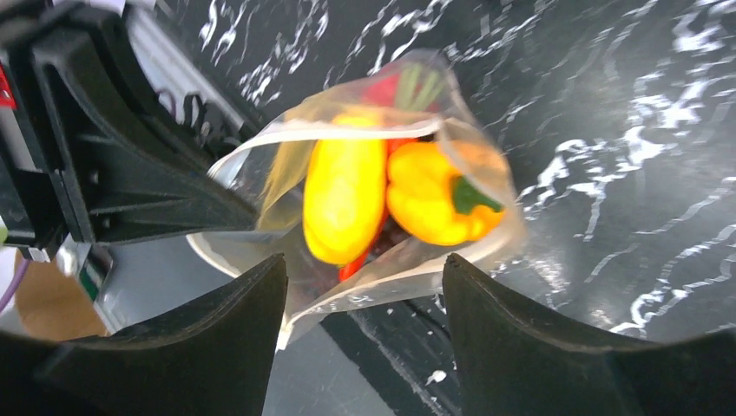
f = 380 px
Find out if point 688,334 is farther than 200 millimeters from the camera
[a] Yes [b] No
a
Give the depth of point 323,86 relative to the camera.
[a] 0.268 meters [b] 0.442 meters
b
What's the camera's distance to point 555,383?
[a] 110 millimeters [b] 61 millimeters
b
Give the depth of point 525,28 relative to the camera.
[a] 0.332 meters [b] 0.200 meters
a
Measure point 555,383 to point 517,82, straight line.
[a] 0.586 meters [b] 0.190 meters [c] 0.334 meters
c
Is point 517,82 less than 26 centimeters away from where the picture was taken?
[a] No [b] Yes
a
